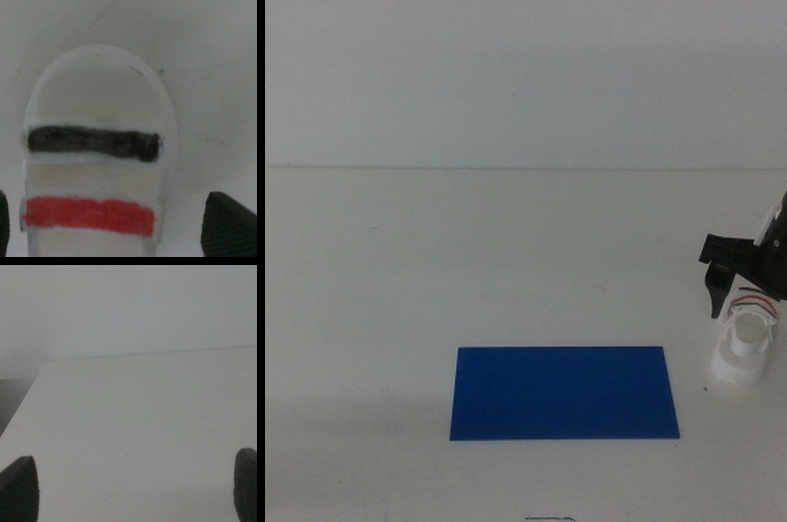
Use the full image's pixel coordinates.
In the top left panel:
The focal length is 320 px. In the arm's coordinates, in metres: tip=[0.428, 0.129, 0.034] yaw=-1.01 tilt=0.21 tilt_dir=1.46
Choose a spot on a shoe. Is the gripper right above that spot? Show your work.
Shoe: pixel (91, 168)
Going straight down, the gripper lands at: (106, 213)
Gap right in the picture: about -0.004 m
Gap up in the picture: about 0.022 m
Picture right, in the arm's axes = (cos(yaw), sin(yaw)) = (cos(-1.01), sin(-1.01)) = (0.532, -0.847)
Picture up, in the arm's axes = (-sin(yaw), cos(yaw)) = (0.847, 0.532)
Move = gap right * picture right + gap up * picture up = -0.004 * (0.532, -0.847) + 0.022 * (0.847, 0.532) = (0.017, 0.015) m
Target = tip + move = (0.428, 0.129) + (0.017, 0.015) = (0.445, 0.144) m
Length of the move = sqrt(0.017^2 + 0.015^2) = 0.023 m
Lined up (within 0.02 m)? 0.023 >= 0.02, so no
